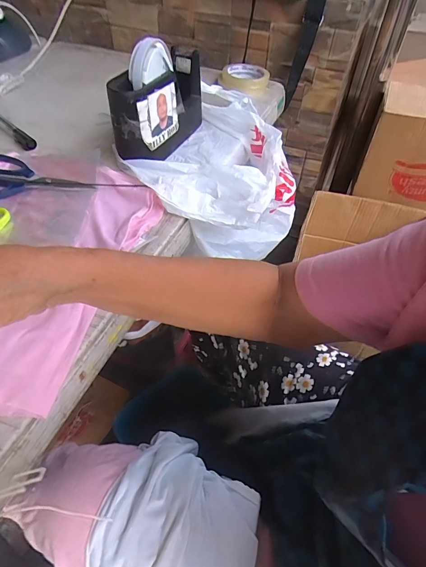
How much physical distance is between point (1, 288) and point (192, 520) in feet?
0.898

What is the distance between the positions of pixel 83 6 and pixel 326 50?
65.2 cm

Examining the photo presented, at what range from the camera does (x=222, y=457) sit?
0.503 meters

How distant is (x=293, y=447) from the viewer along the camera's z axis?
14.31 inches

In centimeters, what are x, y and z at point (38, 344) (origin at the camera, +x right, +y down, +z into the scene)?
(-15.1, 5.3, 29.3)

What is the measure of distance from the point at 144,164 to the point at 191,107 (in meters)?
0.156

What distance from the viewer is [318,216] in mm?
807

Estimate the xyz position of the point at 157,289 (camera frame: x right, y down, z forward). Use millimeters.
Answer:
(-39, 4, 241)

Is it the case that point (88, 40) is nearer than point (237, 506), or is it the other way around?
point (237, 506)

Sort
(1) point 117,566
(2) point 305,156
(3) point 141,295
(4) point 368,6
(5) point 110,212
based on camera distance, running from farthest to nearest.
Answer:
(2) point 305,156 → (4) point 368,6 → (5) point 110,212 → (1) point 117,566 → (3) point 141,295

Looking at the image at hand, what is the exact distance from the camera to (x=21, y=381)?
0.896 ft

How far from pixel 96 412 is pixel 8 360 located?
524mm

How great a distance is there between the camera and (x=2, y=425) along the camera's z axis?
252 millimetres

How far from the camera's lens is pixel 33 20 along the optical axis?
3.304 ft

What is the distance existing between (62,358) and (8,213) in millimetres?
206

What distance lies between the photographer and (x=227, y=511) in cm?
33.4

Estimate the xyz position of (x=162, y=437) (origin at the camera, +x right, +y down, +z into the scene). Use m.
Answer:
(-0.066, 0.201, 0.439)

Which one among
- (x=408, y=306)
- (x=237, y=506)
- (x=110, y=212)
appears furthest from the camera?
(x=110, y=212)

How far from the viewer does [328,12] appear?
2.209ft

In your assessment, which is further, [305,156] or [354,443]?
[305,156]

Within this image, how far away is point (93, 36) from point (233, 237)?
85.8 cm

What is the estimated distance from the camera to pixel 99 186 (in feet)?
1.419

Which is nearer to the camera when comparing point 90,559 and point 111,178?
point 90,559
